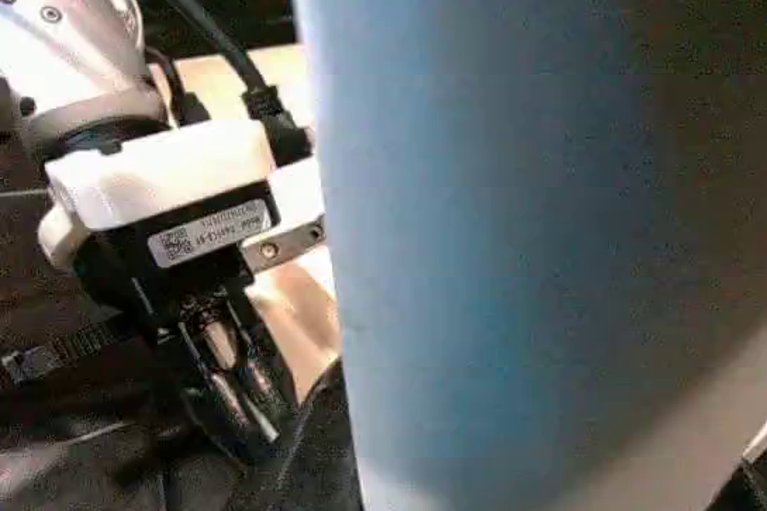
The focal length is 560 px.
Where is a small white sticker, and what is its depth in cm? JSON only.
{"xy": [194, 241], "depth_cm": 16.1}
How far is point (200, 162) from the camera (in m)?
0.156
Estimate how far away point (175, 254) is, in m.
0.159
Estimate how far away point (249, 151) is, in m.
0.161
